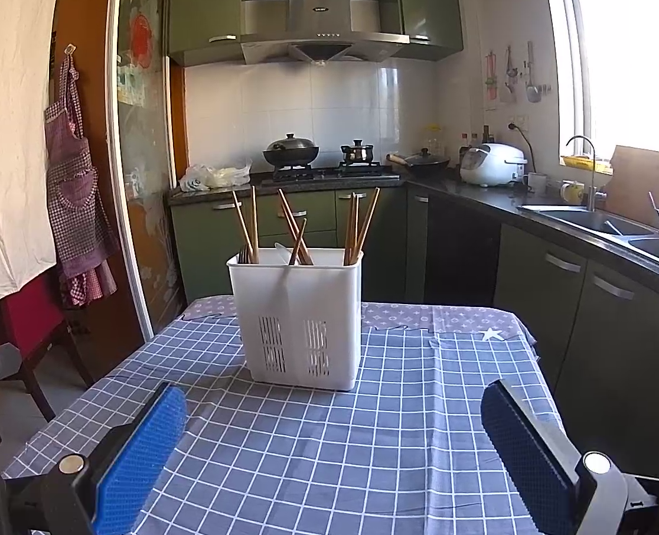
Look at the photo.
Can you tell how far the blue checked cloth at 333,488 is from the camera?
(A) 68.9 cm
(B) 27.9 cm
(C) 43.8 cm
B
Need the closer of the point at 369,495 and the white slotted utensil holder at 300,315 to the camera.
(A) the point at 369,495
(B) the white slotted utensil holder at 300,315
A
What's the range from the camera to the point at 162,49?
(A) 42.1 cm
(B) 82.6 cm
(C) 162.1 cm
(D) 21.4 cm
C
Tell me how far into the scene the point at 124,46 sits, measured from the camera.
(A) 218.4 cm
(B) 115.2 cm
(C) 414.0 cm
B
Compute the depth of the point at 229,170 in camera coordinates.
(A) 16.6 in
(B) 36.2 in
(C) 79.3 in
C
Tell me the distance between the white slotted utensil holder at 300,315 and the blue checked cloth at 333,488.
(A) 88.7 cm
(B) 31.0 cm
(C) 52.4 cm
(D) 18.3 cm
D
